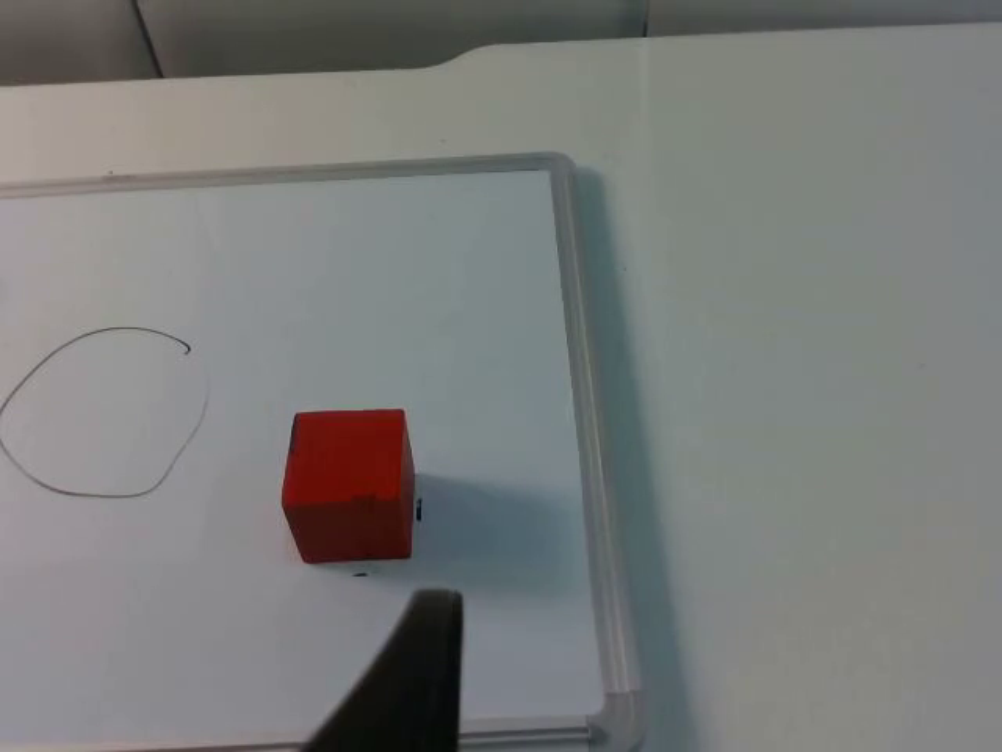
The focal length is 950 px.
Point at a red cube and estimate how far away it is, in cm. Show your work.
Location: (349, 466)
Endpoints: (348, 411), (348, 560)
Size in the image = 560 − 411 = 149 px
Real size ≈ 6.7 cm
Distance = focal length × real size / size in the image = 950 × 6.7 / 149 = 42.7 cm
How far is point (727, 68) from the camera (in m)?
0.705
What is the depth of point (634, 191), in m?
0.615
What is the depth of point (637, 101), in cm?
68.3
